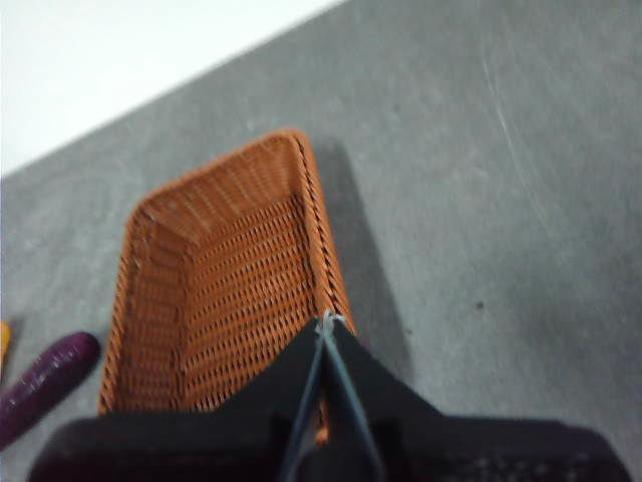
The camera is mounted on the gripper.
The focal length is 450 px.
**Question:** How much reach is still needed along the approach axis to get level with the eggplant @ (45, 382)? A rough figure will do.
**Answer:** Approximately 23 cm.

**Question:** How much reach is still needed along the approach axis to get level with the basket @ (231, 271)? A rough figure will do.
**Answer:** Approximately 27 cm.

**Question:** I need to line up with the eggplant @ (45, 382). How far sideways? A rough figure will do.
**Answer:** I'd say 26 cm left.

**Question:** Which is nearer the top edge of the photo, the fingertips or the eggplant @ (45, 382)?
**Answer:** The fingertips are closer to the top edge than the eggplant @ (45, 382).

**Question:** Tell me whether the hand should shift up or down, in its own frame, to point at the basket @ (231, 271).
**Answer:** Go down.

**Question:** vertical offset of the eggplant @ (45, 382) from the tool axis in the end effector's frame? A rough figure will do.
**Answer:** Shift 20 cm down.

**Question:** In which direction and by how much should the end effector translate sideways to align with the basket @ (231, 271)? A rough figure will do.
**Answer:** About 9 cm left.

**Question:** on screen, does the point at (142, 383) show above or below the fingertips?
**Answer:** In the picture, the point at (142, 383) is below the fingertips.

